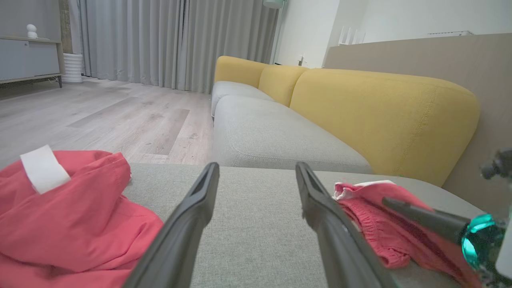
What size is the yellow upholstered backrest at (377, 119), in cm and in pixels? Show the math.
Physical size ≈ 110.1 cm
Edges: (290, 102), (470, 139)
Size in pixels = √((470 − 290)² + (139 − 102)²) = 184 px
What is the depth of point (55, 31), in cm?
213.4
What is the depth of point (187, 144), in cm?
135.8
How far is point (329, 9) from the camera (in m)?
1.716
